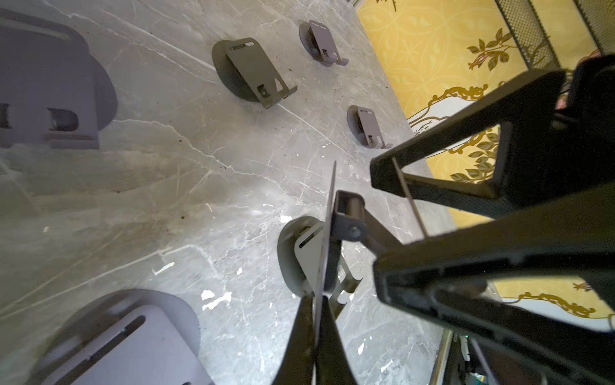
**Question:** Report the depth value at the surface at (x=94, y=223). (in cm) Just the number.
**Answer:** 14.7

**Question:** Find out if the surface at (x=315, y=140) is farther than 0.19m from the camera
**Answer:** Yes

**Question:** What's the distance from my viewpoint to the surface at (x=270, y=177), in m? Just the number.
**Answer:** 0.250

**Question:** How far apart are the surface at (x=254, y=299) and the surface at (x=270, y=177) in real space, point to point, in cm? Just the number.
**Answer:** 12.0

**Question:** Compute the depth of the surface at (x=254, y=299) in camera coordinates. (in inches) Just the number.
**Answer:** 7.8

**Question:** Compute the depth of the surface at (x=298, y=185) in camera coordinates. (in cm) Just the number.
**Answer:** 27.3

